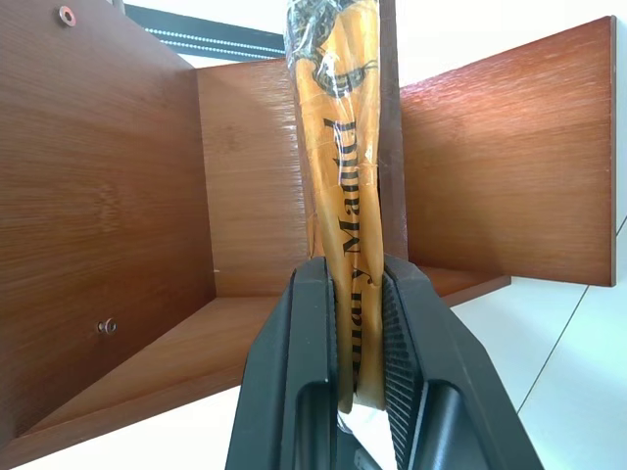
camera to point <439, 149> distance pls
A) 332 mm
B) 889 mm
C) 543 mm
A)
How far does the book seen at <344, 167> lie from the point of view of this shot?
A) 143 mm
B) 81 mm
B)
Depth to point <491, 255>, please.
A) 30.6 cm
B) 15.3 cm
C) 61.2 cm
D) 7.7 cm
A)
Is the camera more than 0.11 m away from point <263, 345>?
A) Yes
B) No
B)
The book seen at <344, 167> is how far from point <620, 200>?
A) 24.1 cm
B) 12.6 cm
A)
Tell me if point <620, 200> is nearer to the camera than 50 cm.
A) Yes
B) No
A)
